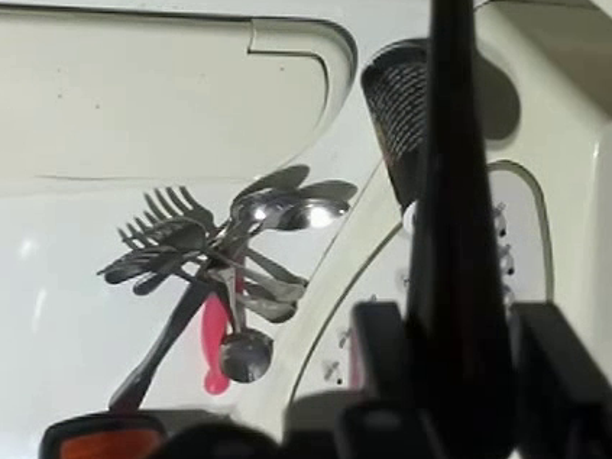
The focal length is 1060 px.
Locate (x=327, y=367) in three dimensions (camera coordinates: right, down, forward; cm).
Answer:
(1.5, 9.6, 73.5)

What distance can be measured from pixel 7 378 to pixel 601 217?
414mm

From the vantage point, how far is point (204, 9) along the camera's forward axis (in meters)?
0.48

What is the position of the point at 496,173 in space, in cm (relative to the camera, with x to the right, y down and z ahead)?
(9.9, -2.9, 55.8)

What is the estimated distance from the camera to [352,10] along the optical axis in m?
0.51

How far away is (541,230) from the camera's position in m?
0.55

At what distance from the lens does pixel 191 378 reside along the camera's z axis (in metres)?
0.79

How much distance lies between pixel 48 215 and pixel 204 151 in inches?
3.89

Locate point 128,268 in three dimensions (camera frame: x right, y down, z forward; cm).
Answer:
(-10.9, 2.4, 64.2)

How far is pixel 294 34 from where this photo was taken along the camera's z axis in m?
0.50

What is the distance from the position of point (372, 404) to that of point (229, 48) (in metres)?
0.38

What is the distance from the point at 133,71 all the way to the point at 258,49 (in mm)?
59

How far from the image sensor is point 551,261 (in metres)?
0.56

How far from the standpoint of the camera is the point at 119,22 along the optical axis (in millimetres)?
466

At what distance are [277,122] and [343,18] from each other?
6.5 cm

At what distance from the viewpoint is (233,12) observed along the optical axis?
0.49 m

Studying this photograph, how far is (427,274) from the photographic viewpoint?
0.525ft

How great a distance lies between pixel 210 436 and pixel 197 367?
666 mm
